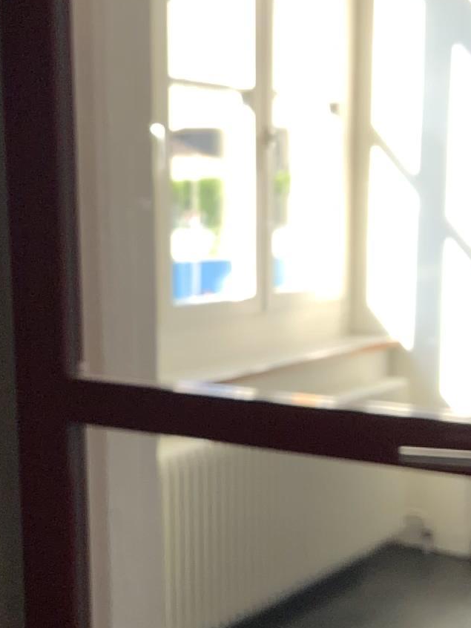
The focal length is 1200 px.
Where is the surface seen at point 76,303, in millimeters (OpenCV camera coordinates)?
(-307, -20, 2327)

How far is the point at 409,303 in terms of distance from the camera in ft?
15.8

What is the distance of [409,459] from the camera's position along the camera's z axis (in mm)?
1884

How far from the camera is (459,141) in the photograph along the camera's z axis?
464 centimetres

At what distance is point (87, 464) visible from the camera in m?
2.66

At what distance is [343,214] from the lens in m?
4.93

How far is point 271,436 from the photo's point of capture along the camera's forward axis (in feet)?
6.60

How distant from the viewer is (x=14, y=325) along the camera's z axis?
2324 mm

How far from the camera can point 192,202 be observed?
4.08 metres

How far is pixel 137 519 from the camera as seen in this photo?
2.90 m
